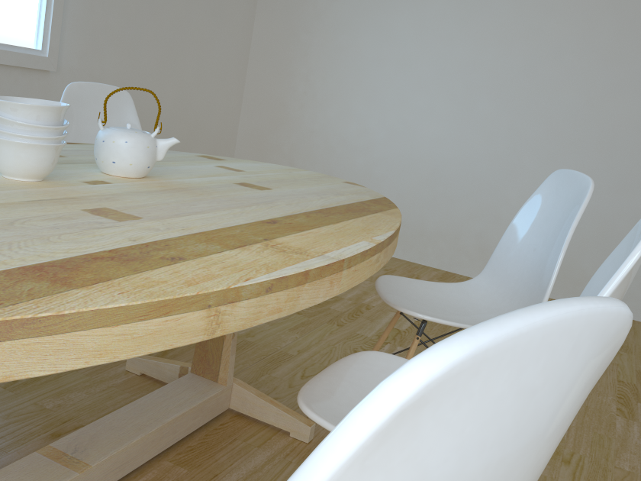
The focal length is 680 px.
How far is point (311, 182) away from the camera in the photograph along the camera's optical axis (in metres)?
2.06

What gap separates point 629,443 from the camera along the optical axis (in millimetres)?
2392

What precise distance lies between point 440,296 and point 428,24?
2.82 m

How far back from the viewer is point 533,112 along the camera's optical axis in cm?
419

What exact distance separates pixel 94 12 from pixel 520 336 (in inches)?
143

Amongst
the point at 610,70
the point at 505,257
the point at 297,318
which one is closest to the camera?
the point at 505,257

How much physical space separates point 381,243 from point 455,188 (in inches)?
127

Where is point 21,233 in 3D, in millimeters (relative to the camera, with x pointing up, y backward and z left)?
(10, -945, 422)

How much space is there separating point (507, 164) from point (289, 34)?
1.80 m

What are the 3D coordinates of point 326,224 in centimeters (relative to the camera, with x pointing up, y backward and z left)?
(3, -142, -1)

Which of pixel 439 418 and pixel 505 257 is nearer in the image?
pixel 439 418

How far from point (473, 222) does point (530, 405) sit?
4184 mm

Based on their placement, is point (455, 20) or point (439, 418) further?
point (455, 20)

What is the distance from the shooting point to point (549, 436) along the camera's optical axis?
1.29ft

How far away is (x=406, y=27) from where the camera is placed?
14.6 ft

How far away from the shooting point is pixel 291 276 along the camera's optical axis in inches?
38.8

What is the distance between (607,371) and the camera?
311 cm

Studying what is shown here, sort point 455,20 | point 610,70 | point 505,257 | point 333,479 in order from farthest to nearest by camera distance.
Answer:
1. point 455,20
2. point 610,70
3. point 505,257
4. point 333,479

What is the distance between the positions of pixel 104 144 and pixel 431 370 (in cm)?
140

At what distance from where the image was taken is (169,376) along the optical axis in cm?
218

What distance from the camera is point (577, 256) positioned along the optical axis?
420 cm

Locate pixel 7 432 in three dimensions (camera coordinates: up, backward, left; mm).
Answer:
(-500, -1774, 817)

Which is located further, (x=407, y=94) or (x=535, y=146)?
(x=407, y=94)
